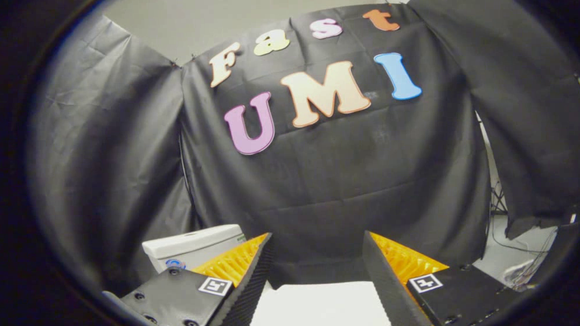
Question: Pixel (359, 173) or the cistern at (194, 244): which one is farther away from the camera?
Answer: pixel (359, 173)

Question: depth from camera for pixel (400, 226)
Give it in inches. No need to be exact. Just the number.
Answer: 25

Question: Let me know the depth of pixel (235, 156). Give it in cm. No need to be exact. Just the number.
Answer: 92

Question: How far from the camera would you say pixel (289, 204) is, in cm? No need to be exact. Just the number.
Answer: 81

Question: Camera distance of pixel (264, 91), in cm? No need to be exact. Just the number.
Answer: 87

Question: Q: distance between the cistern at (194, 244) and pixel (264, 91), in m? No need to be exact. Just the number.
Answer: 0.79

